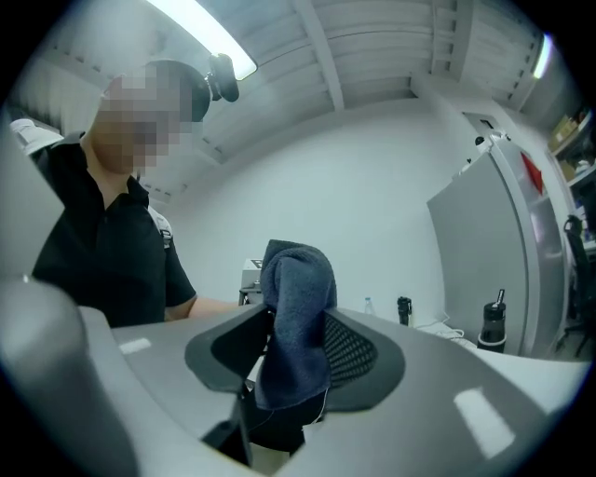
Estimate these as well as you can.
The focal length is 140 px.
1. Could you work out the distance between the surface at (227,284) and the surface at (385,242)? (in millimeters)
1421
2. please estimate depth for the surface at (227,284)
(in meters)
1.285
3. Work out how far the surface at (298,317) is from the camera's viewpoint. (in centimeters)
8.7
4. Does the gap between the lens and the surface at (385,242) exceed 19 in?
Yes.
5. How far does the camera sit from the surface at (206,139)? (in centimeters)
142.7
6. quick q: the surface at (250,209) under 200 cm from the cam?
Yes.
